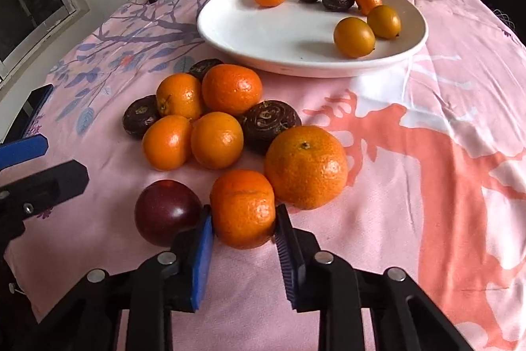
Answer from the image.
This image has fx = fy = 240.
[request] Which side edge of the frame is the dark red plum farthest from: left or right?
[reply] Right.
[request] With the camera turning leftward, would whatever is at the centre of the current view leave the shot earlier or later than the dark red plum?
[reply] Earlier.
